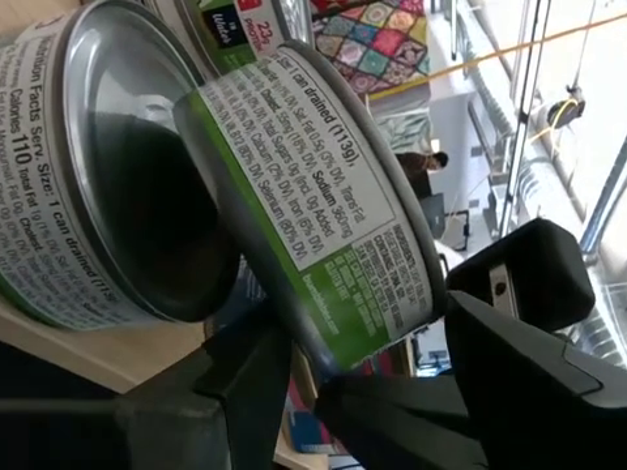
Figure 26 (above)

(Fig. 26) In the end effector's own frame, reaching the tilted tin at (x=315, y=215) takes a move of 1.2 cm left, 3.1 cm up and 1.6 cm back.
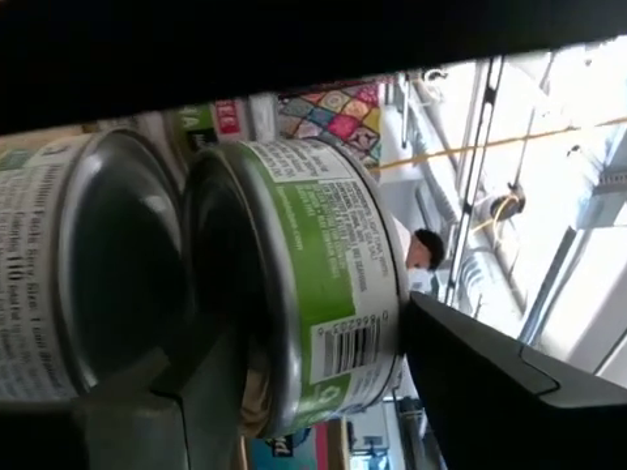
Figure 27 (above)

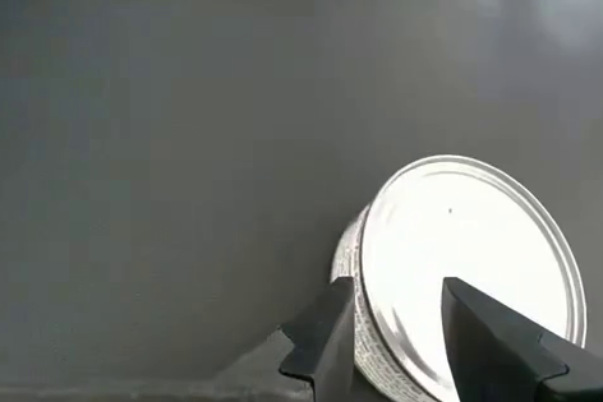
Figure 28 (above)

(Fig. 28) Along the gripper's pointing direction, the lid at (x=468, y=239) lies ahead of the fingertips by 3.3 cm.
